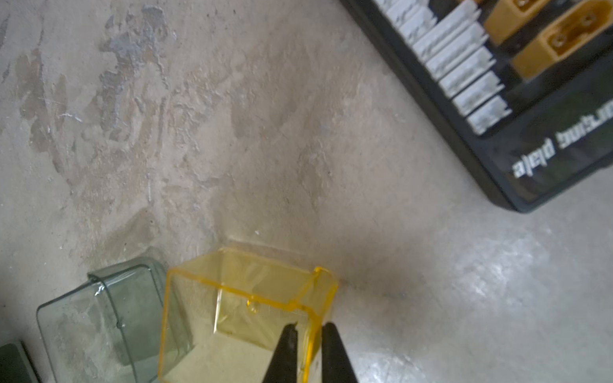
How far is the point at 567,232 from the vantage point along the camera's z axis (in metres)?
0.089

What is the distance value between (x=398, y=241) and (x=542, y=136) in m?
0.054

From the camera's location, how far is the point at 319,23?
0.358 ft

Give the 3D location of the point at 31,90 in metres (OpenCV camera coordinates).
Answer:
(-0.169, -0.058, 0.162)

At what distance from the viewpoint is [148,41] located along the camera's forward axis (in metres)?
0.135

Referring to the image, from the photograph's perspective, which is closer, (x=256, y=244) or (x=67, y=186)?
(x=256, y=244)

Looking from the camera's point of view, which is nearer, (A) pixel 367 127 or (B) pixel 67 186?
(A) pixel 367 127

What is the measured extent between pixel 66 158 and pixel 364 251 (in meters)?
0.177

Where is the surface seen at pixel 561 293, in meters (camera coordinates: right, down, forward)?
(0.088, 0.032, 0.091)

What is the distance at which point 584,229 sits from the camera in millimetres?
88

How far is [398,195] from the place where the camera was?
104mm

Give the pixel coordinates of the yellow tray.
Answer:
[250,284]

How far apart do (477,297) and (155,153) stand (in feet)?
0.513

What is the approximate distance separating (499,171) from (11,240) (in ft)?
0.897

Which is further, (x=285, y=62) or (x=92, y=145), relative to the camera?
(x=92, y=145)

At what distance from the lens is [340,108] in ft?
0.357

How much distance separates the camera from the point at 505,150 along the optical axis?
0.078m

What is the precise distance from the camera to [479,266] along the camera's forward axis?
0.098 m
